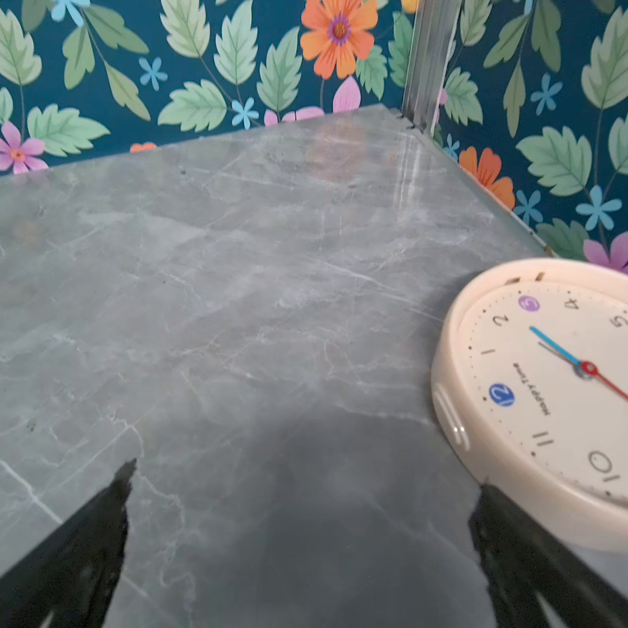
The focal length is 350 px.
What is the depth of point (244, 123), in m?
0.41
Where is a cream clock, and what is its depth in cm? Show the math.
Position in the image: (595, 402)
Edges: (602, 269), (602, 550)
Span in the image = 550 − 269 = 281 px
Real span ≈ 13.2 cm
Distance = focal length × real span ÷ span in the image = 350 × 13.2 ÷ 281 = 16.4 cm
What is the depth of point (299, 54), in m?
0.38
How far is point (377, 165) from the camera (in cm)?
34.7
